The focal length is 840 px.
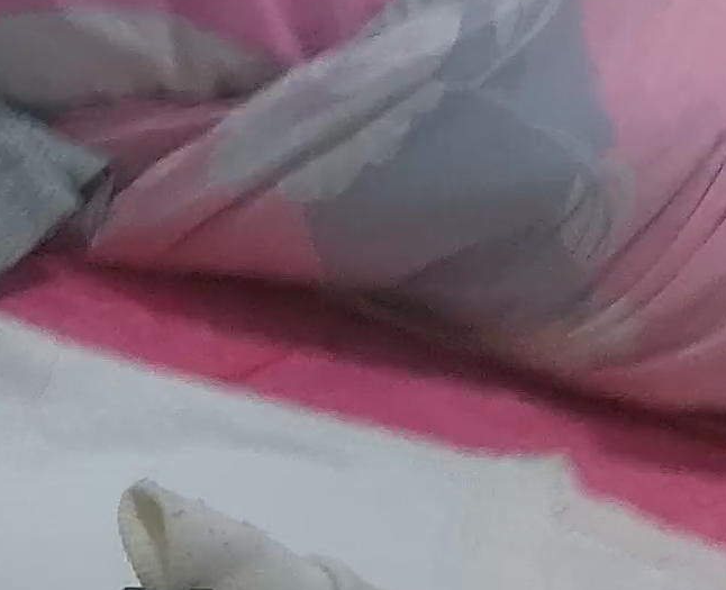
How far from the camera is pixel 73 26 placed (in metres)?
0.34

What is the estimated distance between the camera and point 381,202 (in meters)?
0.35

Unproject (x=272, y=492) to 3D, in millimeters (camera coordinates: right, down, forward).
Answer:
(-32, 72, 302)

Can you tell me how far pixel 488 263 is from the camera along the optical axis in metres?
0.37

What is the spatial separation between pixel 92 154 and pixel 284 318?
0.12 metres

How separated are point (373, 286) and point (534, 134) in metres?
0.10

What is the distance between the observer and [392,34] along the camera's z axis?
34.9cm

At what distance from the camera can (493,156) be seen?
0.34m

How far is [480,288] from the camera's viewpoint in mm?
377

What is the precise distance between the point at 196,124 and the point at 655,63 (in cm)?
20.7

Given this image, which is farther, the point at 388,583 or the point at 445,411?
the point at 445,411

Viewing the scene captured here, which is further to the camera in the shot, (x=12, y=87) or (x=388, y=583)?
(x=12, y=87)

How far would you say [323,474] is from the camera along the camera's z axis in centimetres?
31.9

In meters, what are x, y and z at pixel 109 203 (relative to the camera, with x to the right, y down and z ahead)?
(-0.114, -0.043, 0.375)

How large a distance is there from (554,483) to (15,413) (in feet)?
0.74

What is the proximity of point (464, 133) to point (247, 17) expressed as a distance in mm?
102

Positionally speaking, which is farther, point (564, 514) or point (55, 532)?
point (564, 514)

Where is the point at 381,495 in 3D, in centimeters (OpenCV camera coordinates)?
(0.8, 7.6, 32.1)

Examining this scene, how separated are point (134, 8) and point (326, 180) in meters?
0.11

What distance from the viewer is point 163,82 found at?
36.3cm

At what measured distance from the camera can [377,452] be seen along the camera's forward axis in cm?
33.9
